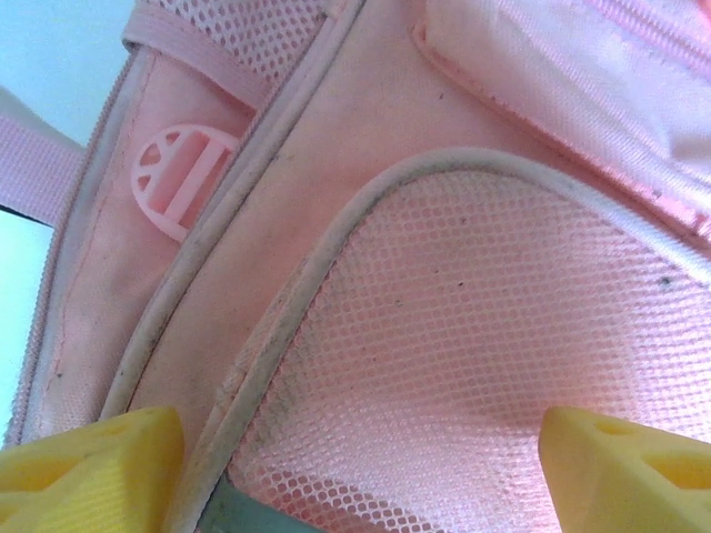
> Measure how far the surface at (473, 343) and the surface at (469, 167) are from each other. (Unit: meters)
Close to 0.039 m.
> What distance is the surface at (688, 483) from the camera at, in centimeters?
About 7.2 cm from the camera.
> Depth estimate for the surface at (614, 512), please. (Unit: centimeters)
Roughly 7.1 cm from the viewpoint.
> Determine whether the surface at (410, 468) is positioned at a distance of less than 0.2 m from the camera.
yes
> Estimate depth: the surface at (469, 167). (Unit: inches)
The surface at (469, 167) sits about 3.8 in away.
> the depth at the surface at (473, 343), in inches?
It's roughly 3.8 in from the lens.
